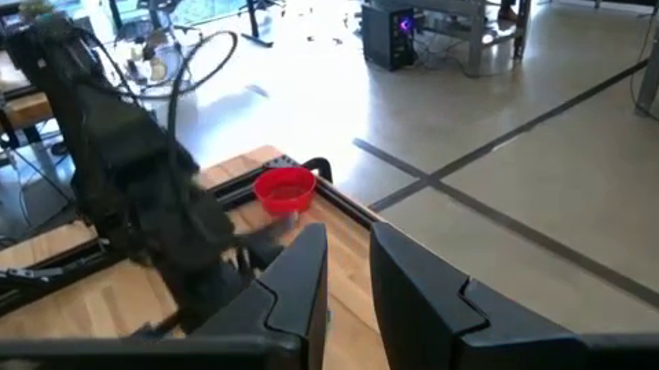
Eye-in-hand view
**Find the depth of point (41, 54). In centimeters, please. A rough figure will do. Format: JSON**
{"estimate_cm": 47}

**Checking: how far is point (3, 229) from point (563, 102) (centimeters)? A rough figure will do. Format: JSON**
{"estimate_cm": 344}

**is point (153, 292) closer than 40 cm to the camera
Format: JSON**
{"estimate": false}

